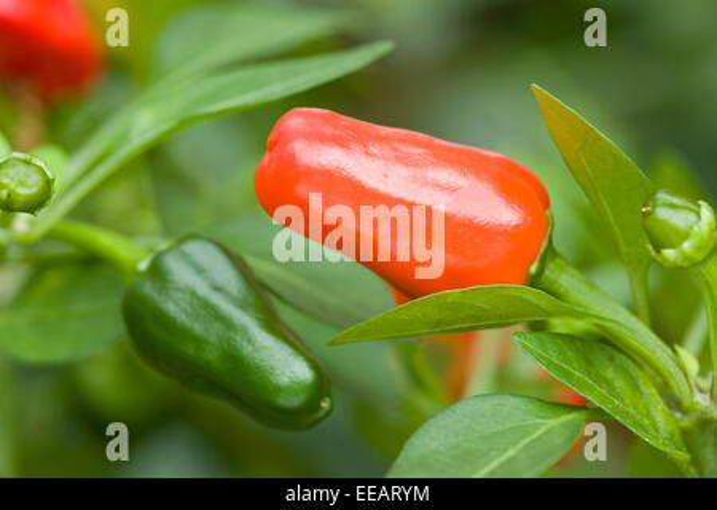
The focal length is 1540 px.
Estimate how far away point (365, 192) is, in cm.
22.6
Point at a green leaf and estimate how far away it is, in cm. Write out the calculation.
Location: (196, 109)
Opposite edges: (27, 236), (387, 42)
Apparent size = sqrt((387 - 27)^2 + (236 - 42)^2) = 409 px
True size ≈ 6.9 cm
Depth = focal length * true size / apparent size = 1540 * 6.9 / 409 = 26.0 cm
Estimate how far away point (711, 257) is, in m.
0.226
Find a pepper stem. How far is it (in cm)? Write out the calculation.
Location: (611, 319)
Opposite edges: (542, 258), (692, 396)
Apparent size = sqrt((692 - 542)^2 + (396 - 258)^2) = 204 px
True size ≈ 3.1 cm
Depth = focal length * true size / apparent size = 1540 * 3.1 / 204 = 23.4 cm
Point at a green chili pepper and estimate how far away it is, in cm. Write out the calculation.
Location: (223, 335)
Opposite edges: (147, 268), (322, 418)
Apparent size = sqrt((322 - 147)^2 + (418 - 268)^2) = 230 px
True size ≈ 3.6 cm
Depth = focal length * true size / apparent size = 1540 * 3.6 / 230 = 24.1 cm
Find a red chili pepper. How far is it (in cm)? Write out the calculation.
Location: (408, 179)
Opposite edges: (268, 147), (542, 243)
Apparent size = sqrt((542 - 268)^2 + (243 - 147)^2) = 290 px
True size ≈ 4.3 cm
Depth = focal length * true size / apparent size = 1540 * 4.3 / 290 = 22.8 cm
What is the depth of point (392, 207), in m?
0.225
